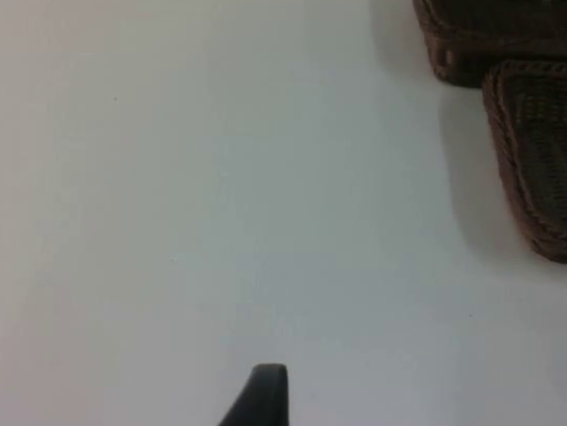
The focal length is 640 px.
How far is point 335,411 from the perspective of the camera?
16.14 inches

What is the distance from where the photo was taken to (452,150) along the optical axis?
56.0 cm

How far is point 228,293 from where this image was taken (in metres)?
0.46

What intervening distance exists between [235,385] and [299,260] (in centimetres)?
10.8

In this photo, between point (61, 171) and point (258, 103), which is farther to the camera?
point (258, 103)

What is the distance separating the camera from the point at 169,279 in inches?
18.01

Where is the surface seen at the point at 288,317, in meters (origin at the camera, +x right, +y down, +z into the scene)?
(0.004, 0.073, 0.448)

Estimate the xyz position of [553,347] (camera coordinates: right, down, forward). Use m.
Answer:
(0.194, 0.096, 0.452)

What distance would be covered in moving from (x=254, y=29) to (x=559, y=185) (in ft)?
1.05

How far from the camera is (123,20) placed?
62.2cm

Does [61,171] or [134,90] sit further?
[134,90]

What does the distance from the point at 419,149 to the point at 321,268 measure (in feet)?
0.51

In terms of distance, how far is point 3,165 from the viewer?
50.5cm

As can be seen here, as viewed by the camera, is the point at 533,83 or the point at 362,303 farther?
the point at 533,83

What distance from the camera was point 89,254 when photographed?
46.4 centimetres

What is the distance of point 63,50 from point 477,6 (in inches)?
16.09

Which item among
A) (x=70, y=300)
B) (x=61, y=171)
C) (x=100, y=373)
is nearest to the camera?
(x=100, y=373)

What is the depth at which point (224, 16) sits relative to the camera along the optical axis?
25.24 inches

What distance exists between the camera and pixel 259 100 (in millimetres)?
575

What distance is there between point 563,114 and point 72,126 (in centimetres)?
42.0

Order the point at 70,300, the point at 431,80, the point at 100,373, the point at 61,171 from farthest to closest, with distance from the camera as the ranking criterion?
1. the point at 431,80
2. the point at 61,171
3. the point at 70,300
4. the point at 100,373

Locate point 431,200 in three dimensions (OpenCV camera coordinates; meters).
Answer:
(0.122, -0.010, 0.524)

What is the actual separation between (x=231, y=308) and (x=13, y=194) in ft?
0.62
